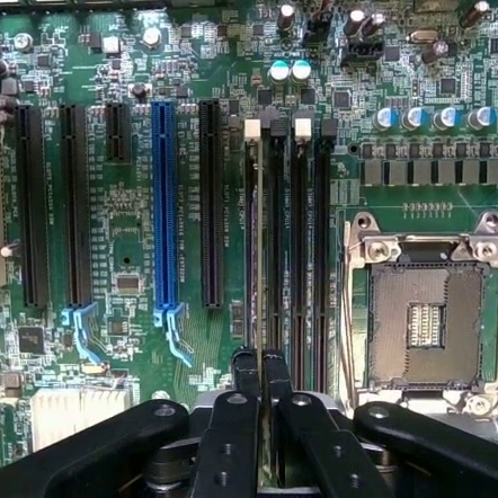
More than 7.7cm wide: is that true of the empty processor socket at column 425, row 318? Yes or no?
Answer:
No.
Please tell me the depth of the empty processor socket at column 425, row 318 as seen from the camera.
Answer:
Close to 19.9cm.
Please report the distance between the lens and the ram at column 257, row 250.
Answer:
19.7cm from the camera.
